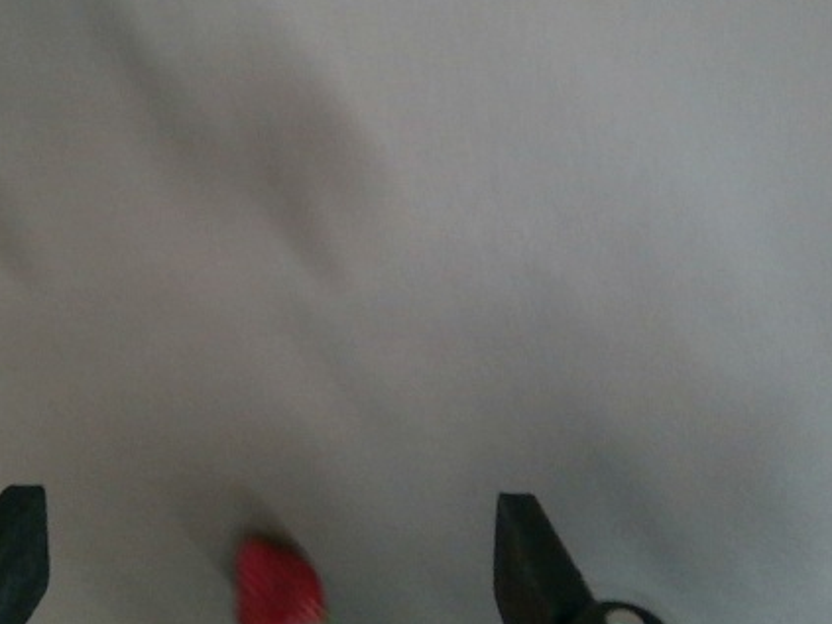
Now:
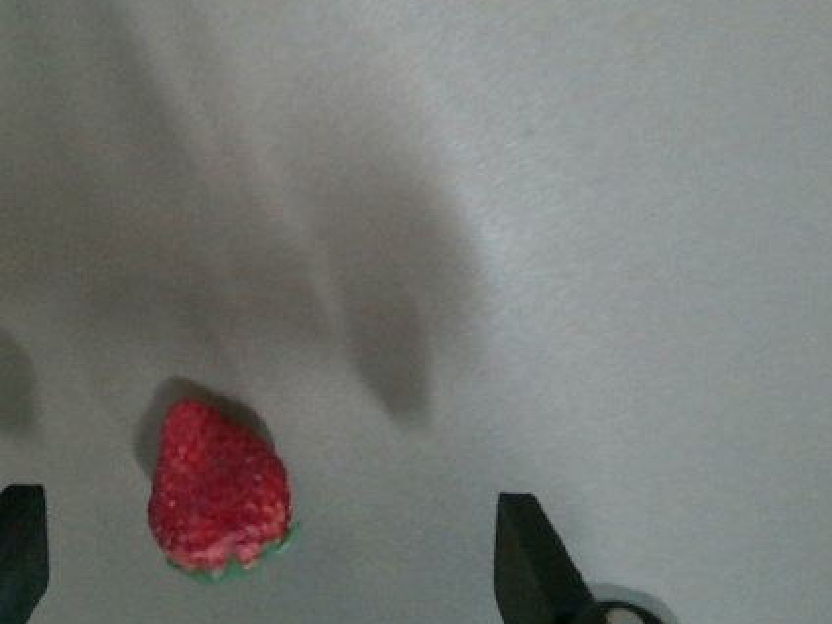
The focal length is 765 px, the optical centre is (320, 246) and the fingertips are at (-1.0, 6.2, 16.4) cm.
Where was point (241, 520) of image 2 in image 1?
[295, 617]
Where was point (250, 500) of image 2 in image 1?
[300, 604]
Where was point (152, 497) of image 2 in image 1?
[237, 606]
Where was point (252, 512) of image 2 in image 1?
[302, 612]
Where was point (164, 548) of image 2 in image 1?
out of view
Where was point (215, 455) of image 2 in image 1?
[272, 578]
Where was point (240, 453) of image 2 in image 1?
[289, 576]
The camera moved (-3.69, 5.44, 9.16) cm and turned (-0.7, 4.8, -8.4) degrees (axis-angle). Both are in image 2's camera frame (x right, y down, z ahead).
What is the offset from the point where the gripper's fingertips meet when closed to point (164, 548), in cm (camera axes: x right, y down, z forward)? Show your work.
Match in image 1: out of view, so can't triangulate
Depth ≈ 16.0 cm
Right of the camera = (x − centre x) × depth / focal length = (164 − 320) × 16.0 / 765 = -3.3 cm
Down from the camera = (y − centre y) × depth / focal length = (548 − 246) × 16.0 / 765 = 6.3 cm
Offset = (right, down, depth) − fingertips = (-3.3, 6.3, 16.0) − (-1.0, 6.2, 16.4) = (-2.3, 0.1, -0.4) cm
Is that point where the fingertips would close? maybe
